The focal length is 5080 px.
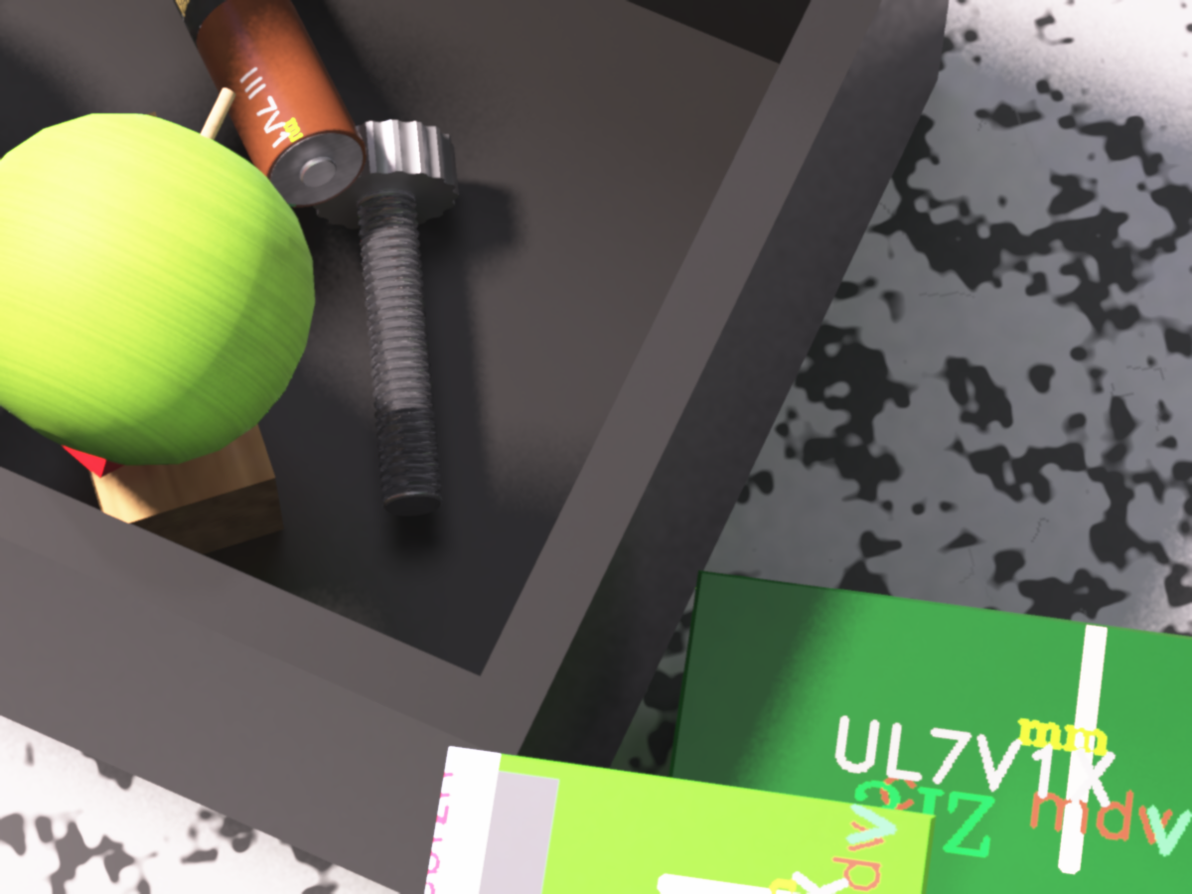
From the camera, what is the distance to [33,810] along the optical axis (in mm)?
978

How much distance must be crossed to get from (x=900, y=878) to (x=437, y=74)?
0.32 meters

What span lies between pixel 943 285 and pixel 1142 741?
0.14m

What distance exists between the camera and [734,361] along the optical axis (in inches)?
36.02

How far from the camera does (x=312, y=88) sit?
0.98 metres

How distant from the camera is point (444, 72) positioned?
103.0 centimetres

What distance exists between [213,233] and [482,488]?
0.14 m

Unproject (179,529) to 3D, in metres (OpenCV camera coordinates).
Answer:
(-0.080, 0.016, 0.977)

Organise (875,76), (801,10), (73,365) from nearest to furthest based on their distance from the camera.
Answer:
1. (73,365)
2. (875,76)
3. (801,10)

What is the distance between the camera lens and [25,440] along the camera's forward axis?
100.2 cm

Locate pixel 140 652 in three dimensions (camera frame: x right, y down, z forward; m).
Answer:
(-0.080, 0.036, 0.898)

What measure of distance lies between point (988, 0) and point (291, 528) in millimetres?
182

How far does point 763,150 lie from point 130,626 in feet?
0.46

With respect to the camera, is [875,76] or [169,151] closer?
[169,151]

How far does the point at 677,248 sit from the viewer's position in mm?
1016

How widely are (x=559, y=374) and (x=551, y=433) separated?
13 mm

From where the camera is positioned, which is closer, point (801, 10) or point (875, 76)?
point (875, 76)

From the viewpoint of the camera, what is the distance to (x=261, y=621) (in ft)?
2.84

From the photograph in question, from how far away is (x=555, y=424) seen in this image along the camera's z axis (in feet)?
3.29

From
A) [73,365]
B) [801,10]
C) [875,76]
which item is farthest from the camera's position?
[801,10]

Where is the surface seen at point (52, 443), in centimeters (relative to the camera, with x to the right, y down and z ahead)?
(-10.7, -0.1, 100.2)

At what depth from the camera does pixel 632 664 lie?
0.95m

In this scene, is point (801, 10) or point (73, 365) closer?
point (73, 365)
